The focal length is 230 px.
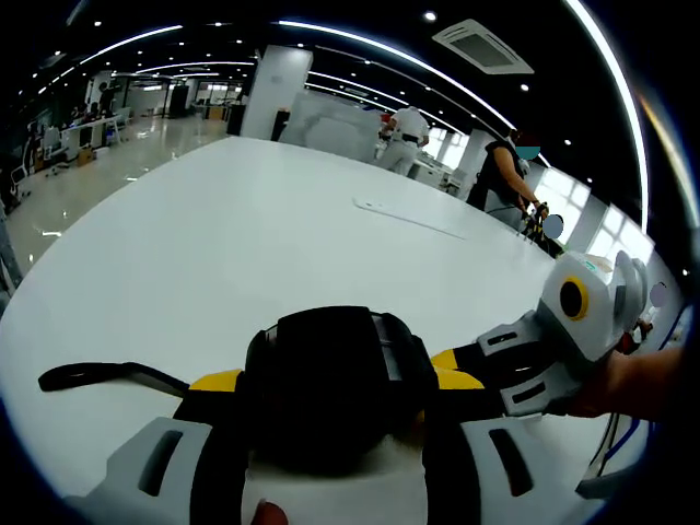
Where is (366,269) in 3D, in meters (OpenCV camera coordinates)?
(0.024, 0.003, 0.277)

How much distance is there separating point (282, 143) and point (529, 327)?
102.2 cm

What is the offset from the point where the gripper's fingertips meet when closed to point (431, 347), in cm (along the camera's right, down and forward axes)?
(7.8, 1.9, 8.8)

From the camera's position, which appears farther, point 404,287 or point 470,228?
point 470,228

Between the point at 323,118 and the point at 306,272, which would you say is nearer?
the point at 306,272

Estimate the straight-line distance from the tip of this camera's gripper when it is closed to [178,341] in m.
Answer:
0.123

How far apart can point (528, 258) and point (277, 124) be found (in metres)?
4.335

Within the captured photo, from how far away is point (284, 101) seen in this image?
3381 mm

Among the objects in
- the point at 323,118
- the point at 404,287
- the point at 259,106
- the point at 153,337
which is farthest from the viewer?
the point at 259,106

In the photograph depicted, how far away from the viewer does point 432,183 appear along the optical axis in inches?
120.64

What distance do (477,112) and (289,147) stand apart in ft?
17.502

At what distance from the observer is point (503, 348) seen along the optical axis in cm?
12.2

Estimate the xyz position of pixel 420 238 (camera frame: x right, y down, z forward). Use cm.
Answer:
(14.0, -5.4, 42.3)

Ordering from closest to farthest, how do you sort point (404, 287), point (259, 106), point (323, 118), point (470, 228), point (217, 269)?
point (217, 269), point (404, 287), point (470, 228), point (323, 118), point (259, 106)

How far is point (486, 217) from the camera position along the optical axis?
40.75 inches

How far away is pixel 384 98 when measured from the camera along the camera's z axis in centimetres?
503.5

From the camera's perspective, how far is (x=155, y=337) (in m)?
0.119

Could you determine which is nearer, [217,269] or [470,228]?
[217,269]

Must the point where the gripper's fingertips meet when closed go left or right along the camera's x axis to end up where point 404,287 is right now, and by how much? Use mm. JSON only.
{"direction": "right", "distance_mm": 65}

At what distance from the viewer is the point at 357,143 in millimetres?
984

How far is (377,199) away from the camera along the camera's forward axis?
1.777ft

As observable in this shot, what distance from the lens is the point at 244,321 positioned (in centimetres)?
16.4

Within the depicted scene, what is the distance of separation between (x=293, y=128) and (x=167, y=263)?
954mm

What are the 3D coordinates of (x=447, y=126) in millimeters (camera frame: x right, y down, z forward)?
(2809, -3923, 5120)

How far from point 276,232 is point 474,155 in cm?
627.3

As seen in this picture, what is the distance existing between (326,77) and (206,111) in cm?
323.1
